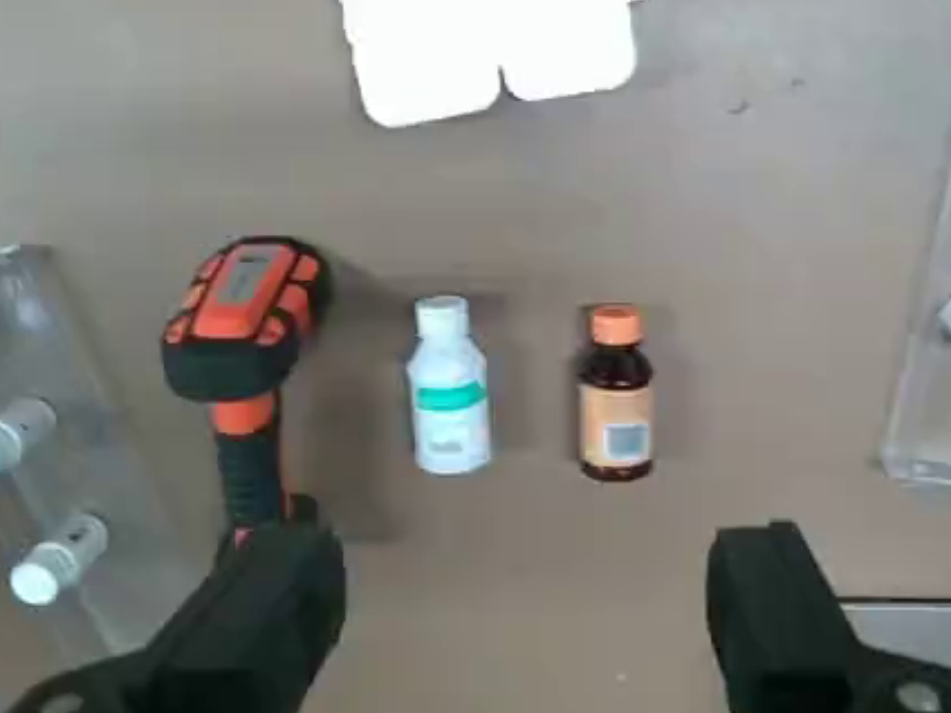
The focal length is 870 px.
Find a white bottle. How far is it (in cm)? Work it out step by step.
Pixel: (445, 368)
Endpoints: (442, 296), (454, 473)
Size in the image = √((454 - 442)² + (473 - 296)²) = 177 px
True size ≈ 10.3 cm
Distance from the camera = focal length · true size / size in the image = 870 · 10.3 / 177 = 50.6 cm
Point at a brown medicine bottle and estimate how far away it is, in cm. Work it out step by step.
Pixel: (613, 373)
Endpoints: (616, 306), (616, 480)
Size in the image = 480 - 306 = 174 px
True size ≈ 10.3 cm
Distance from the camera = focal length · true size / size in the image = 870 · 10.3 / 174 = 51.5 cm
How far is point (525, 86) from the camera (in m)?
0.48
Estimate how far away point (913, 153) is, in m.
0.50
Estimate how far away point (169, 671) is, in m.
0.10
